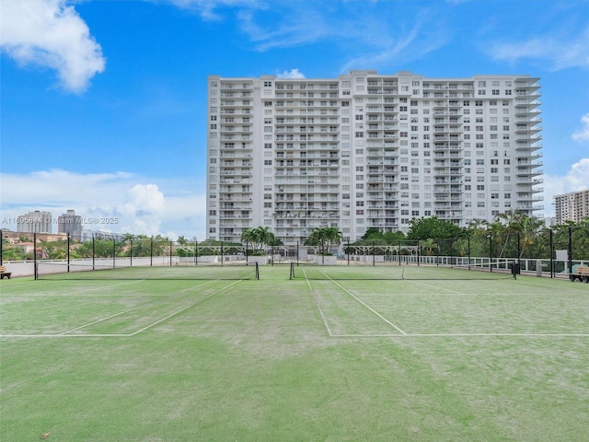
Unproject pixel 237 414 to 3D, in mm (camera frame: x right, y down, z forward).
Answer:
(-606, 2073, 4336)

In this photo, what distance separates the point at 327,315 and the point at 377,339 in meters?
3.08

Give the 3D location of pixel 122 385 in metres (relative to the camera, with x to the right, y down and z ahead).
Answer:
(-2.25, 2.15, 5.31)

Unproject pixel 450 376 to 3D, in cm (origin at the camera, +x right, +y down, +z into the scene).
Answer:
(220, 219, 571)

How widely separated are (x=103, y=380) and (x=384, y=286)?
1650 centimetres

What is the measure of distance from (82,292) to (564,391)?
57.4ft

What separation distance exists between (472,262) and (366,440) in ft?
131

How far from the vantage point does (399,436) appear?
388 cm

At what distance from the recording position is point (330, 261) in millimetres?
56281

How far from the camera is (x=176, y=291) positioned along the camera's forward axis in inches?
696

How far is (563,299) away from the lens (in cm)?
1493

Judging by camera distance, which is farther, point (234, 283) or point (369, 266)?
point (369, 266)

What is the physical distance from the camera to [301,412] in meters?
4.39

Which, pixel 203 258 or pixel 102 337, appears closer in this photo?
pixel 102 337

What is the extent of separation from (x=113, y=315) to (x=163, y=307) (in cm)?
181

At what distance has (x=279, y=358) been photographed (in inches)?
259

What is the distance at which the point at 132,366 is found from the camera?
6.14 m

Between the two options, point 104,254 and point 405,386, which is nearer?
point 405,386

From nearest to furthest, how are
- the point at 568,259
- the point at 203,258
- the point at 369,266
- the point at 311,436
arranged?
the point at 311,436
the point at 568,259
the point at 369,266
the point at 203,258

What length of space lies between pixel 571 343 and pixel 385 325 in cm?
364

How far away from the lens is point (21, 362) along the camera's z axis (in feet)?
21.2

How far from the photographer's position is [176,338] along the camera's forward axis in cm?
810

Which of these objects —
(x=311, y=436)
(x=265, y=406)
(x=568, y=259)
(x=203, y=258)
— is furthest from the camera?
(x=203, y=258)
